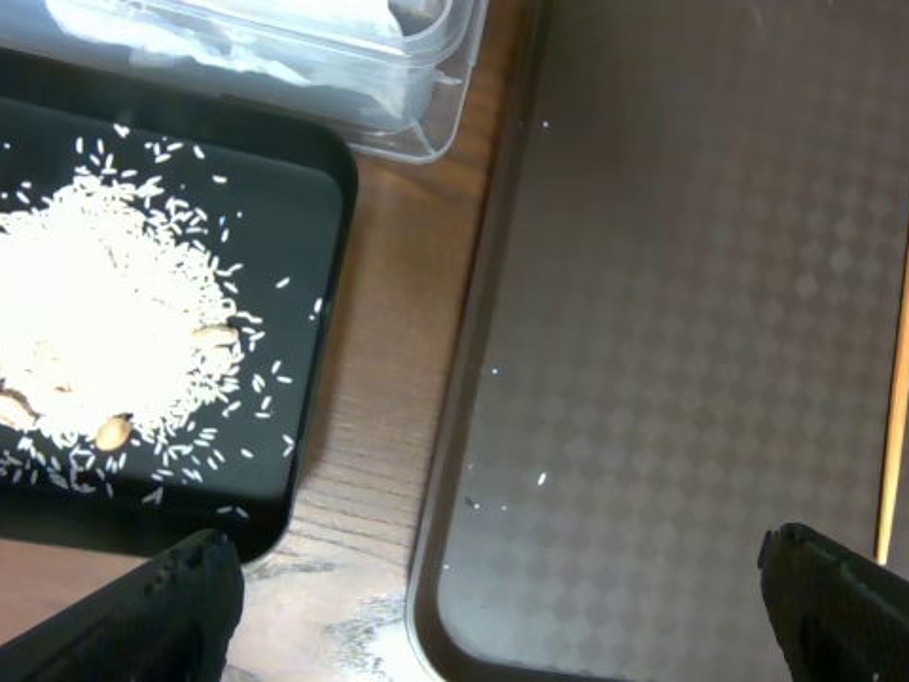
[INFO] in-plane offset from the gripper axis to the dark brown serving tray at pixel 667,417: right 9 centimeters; down 10 centimeters
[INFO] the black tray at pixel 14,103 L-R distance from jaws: left 22 centimeters
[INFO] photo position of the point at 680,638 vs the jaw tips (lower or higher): lower
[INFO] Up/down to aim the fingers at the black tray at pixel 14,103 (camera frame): up
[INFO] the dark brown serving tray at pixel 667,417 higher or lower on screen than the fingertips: higher
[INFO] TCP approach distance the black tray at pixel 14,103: 22 centimeters
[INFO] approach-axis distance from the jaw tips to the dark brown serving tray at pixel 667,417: 20 centimeters
